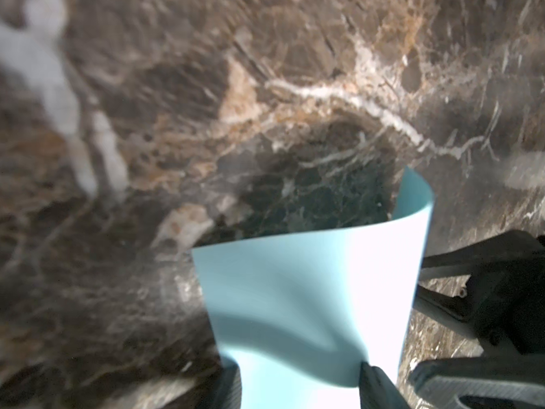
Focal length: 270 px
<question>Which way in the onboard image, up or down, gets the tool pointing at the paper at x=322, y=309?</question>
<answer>Up</answer>
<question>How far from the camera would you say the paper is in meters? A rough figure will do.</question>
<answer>0.09 m</answer>
